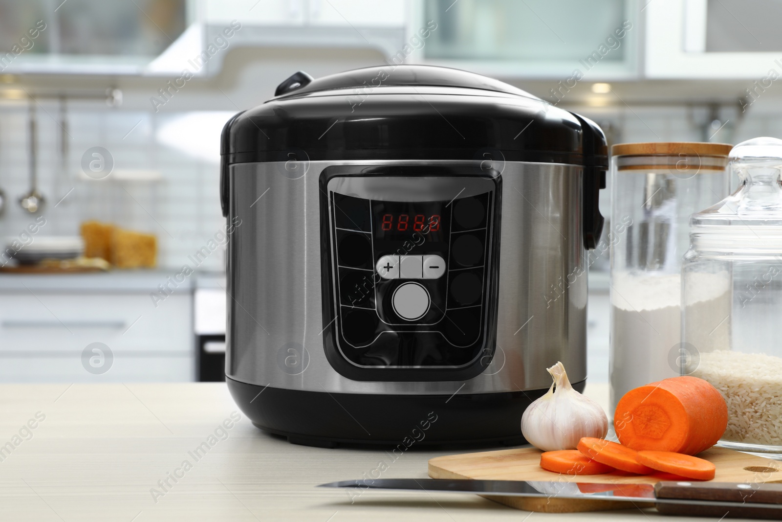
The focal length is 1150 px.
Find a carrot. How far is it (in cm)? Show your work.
Position in the image: (672, 416)
Edges: (614, 421), (727, 412)
Apparent span = sqrt((727 - 614)^2 + (421 - 412)^2) = 113 px
True span ≈ 8.0 cm
Distance from the camera = focal length * true span / apparent span = 1150 * 8.0 / 113 = 81.4 cm
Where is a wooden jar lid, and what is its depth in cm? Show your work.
Position in the image: (672, 148)
Edges: (611, 148), (731, 148)
Apparent span = 731 - 611 = 120 px
True span ≈ 9.6 cm
Distance from the camera = focal length * true span / apparent span = 1150 * 9.6 / 120 = 92.0 cm
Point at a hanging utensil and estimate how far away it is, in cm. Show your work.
Position in the image: (33, 193)
Edges: (32, 213), (33, 99)
Apparent span = sqrt((33 - 32)^2 + (213 - 99)^2) = 114 px
True span ≈ 26.3 cm
Distance from the camera = focal length * true span / apparent span = 1150 * 26.3 / 114 = 265.3 cm
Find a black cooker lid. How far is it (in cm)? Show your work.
Position in the image: (414, 124)
Edges: (236, 115), (605, 143)
Apparent span = sqrt((605 - 236)^2 + (143 - 115)^2) = 370 px
True span ≈ 28.3 cm
Distance from the camera = focal length * true span / apparent span = 1150 * 28.3 / 370 = 88.0 cm
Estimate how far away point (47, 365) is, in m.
2.142
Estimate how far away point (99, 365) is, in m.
2.167
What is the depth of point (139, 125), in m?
2.678
